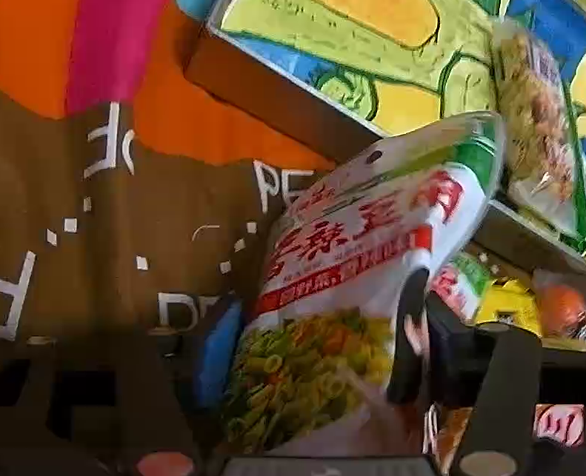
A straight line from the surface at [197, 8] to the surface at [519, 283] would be 19.9cm long.
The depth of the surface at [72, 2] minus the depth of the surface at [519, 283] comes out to -7.6cm.
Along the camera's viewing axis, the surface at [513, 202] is 27.6cm out.
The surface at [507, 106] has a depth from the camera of 29.8cm.
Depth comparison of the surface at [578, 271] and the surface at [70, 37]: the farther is the surface at [578, 271].
